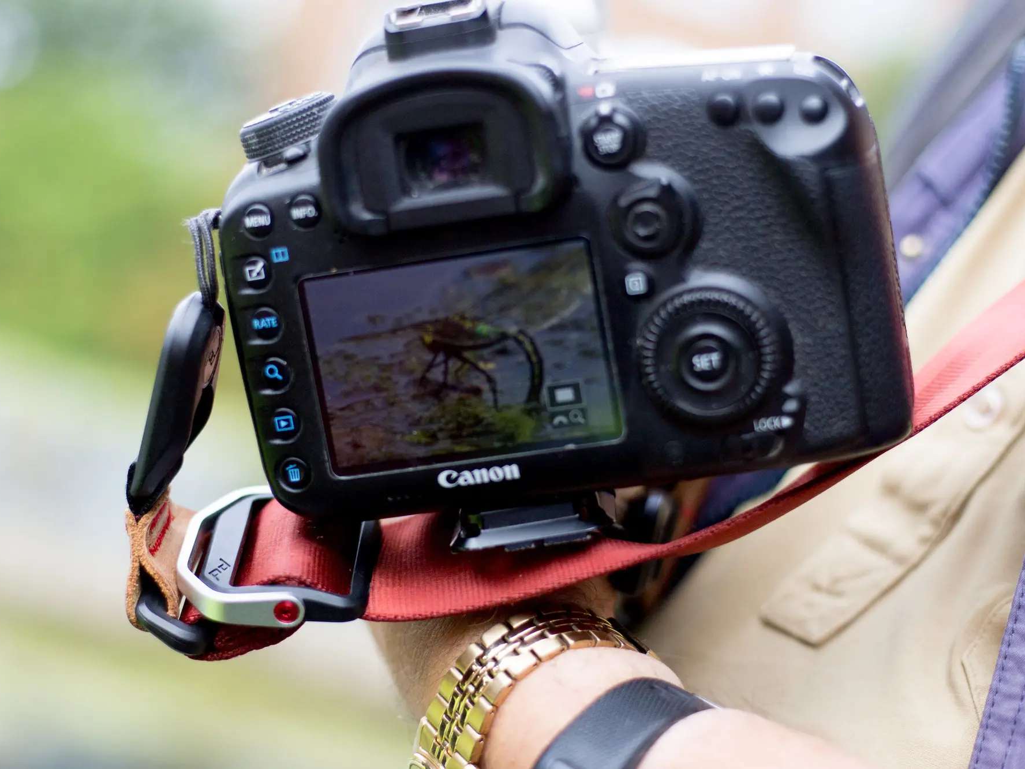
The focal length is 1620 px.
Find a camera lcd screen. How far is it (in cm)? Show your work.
Position in the image: (461, 358)
Endpoints: (316, 373), (605, 346)
Size in pixels = √((605 - 316)² + (373 - 346)²) = 290 px
Physical size ≈ 6.4 cm
Distance = focal length · physical size / size in pixels = 1620 · 6.4 / 290 = 35.8 cm
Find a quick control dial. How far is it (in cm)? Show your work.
Position in the image: (712, 354)
Endpoints: (639, 369), (786, 340)
Size in pixels = √((786 - 639)² + (369 - 340)²) = 150 px
Physical size ≈ 3.3 cm
Distance = focal length · physical size / size in pixels = 1620 · 3.3 / 150 = 35.6 cm
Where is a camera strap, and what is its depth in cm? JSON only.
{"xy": [548, 571], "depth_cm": 37.1}
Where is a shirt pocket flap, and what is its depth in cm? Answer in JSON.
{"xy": [913, 501], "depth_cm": 39.7}
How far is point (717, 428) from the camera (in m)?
0.360
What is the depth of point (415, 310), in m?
0.354
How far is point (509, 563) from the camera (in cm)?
37.8
